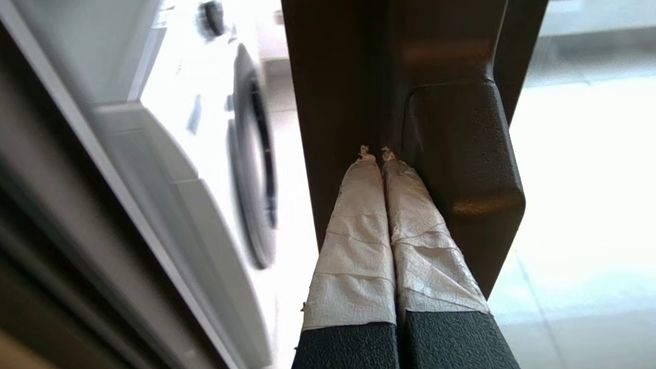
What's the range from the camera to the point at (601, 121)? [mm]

Approximately 1686 millimeters.

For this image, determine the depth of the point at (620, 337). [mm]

Approximately 1154 millimeters.

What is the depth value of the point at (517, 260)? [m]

Approximately 1.328 meters.

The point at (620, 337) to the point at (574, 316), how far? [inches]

Approximately 4.7 inches.

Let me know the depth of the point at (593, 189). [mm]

Approximately 1482 millimeters.

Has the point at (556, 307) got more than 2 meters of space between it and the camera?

Nope.

